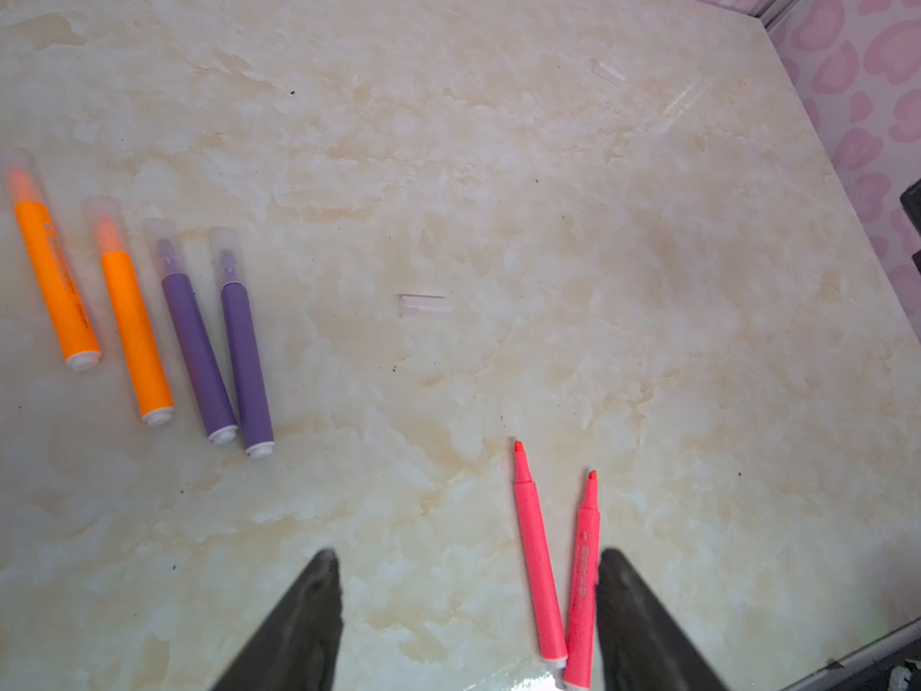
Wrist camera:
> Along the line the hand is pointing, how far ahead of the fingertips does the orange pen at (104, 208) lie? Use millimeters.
227 mm
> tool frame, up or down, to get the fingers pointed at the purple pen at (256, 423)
Down
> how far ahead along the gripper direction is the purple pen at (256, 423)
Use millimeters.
151 mm
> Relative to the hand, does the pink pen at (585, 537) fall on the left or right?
Right
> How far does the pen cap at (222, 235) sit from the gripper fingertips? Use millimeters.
288 mm
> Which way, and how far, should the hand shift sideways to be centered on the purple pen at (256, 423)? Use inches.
5 in to the left
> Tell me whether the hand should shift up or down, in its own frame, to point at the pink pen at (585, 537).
Down
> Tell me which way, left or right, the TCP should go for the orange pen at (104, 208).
Left
